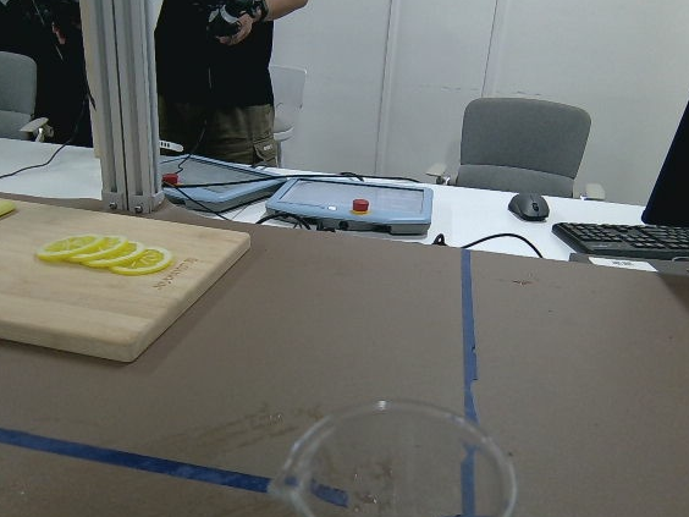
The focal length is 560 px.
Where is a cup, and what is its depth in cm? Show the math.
Location: (387, 476)
Edge pixels: (277, 476), (513, 476)
Apparent span = 513 - 277 = 236 px
True span ≈ 13.1 cm
Distance = focal length * true span / apparent span = 560 * 13.1 / 236 = 31.1 cm
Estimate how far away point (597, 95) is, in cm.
232.9
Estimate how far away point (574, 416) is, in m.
0.376
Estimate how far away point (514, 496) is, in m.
0.301
